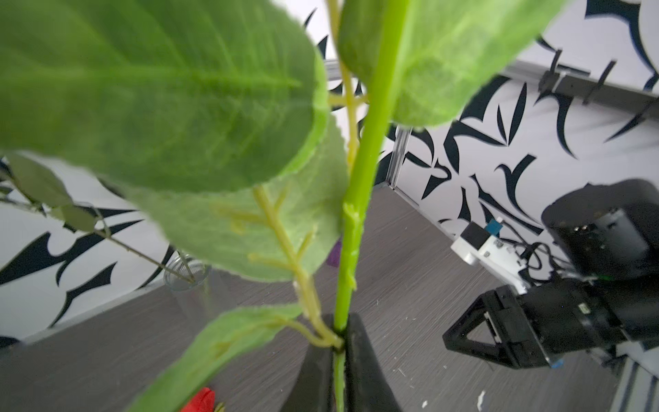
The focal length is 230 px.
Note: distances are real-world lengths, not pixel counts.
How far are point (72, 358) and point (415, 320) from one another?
69.4 centimetres

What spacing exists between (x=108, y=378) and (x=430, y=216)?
91.2 centimetres

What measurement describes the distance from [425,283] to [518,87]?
1.618 ft

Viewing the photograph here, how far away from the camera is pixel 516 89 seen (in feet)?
1.757

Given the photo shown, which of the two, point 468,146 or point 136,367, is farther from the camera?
point 468,146

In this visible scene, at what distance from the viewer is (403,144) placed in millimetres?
852

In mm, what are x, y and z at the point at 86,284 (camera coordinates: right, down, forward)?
(-533, 172, 487)

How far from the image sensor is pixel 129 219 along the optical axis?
0.475m

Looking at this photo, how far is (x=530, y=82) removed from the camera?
51.2cm

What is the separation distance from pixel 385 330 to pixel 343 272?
516 mm

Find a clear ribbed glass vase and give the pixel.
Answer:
(187, 272)

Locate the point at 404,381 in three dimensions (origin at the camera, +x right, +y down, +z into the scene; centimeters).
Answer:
(12.9, 33.9, 45.3)

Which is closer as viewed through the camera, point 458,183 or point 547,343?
point 547,343

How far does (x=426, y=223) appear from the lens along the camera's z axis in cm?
76.9

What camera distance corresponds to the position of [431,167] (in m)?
0.791

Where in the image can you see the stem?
(356, 214)

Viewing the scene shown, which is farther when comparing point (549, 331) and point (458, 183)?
point (458, 183)

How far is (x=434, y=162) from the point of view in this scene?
30.52 inches

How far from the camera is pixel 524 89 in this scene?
524 millimetres
